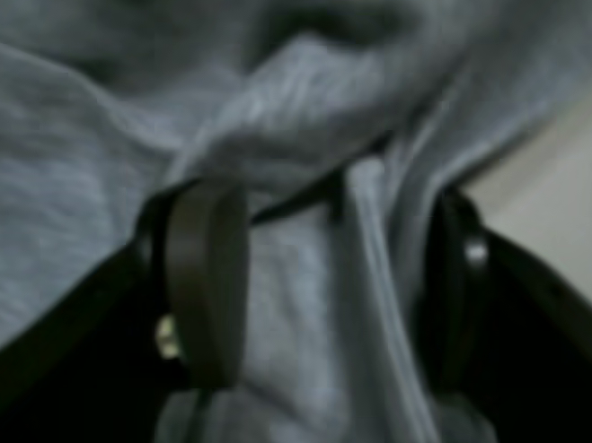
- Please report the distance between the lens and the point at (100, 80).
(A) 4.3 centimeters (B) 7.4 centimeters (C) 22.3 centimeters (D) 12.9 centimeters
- (D) 12.9 centimeters
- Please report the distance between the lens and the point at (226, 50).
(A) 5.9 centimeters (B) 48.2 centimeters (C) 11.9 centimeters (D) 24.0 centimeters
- (C) 11.9 centimeters
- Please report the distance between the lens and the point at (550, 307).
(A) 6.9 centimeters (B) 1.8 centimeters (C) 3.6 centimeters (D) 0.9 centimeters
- (A) 6.9 centimeters
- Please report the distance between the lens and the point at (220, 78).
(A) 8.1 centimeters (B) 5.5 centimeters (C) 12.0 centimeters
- (C) 12.0 centimeters
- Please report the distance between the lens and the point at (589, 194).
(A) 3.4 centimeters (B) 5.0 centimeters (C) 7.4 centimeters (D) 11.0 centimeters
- (D) 11.0 centimeters
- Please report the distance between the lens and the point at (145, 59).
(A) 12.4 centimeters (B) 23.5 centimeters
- (A) 12.4 centimeters
